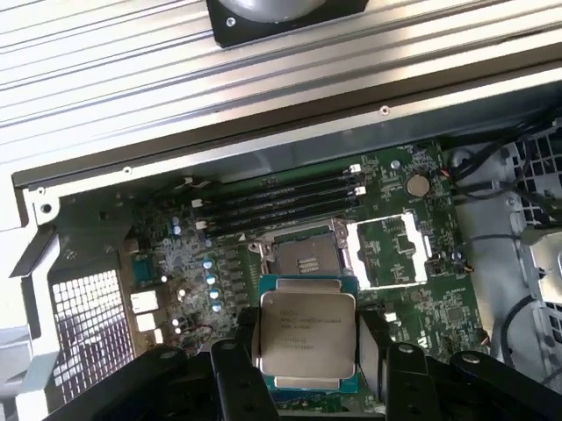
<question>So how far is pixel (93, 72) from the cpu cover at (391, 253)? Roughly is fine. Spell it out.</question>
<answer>thirty-six centimetres</answer>
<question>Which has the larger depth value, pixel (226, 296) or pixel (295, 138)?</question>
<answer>pixel (226, 296)</answer>
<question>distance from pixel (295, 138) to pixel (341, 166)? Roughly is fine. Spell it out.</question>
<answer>fifteen centimetres</answer>
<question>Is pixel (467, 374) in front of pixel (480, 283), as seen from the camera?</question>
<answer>yes</answer>
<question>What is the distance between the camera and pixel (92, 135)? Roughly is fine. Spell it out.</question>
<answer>thirty-seven centimetres</answer>
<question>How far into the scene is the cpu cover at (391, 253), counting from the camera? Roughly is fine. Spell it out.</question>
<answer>thirty-two centimetres</answer>
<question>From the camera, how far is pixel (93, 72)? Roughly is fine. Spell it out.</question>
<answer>thirty-seven centimetres</answer>
